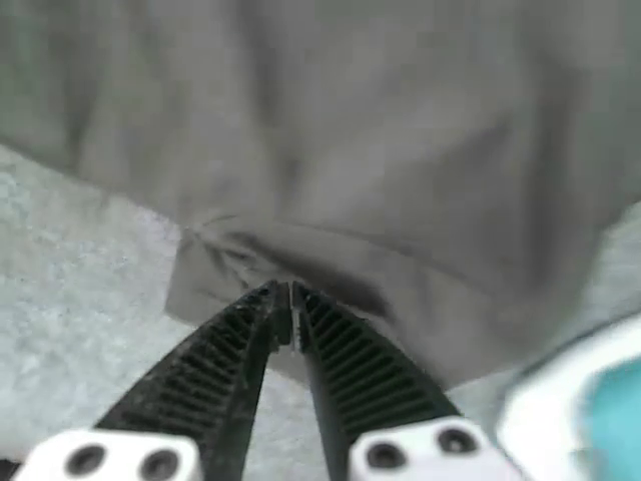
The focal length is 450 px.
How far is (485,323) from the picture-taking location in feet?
0.608

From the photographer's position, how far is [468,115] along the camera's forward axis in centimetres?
15.1

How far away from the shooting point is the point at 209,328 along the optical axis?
109mm

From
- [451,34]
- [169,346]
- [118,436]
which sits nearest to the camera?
[118,436]

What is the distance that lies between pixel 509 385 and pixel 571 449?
0.032 metres

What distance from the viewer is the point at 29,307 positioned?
0.617 feet

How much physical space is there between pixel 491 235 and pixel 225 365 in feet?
0.372

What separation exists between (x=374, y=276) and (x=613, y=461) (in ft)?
0.335

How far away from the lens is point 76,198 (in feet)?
0.547

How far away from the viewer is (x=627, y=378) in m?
0.153

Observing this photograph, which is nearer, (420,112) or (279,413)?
(420,112)

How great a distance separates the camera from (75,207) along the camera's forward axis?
0.168 meters

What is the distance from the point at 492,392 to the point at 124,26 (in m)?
0.200

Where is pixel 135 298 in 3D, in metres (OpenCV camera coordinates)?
(-0.079, 0.023, 0.185)

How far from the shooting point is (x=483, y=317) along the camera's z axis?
184 millimetres

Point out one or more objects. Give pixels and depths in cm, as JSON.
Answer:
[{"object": "olive cloth", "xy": [351, 150], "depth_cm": 15.9}]

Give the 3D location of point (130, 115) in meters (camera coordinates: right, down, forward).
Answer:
(-0.068, -0.043, 0.156)

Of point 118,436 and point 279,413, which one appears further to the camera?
point 279,413
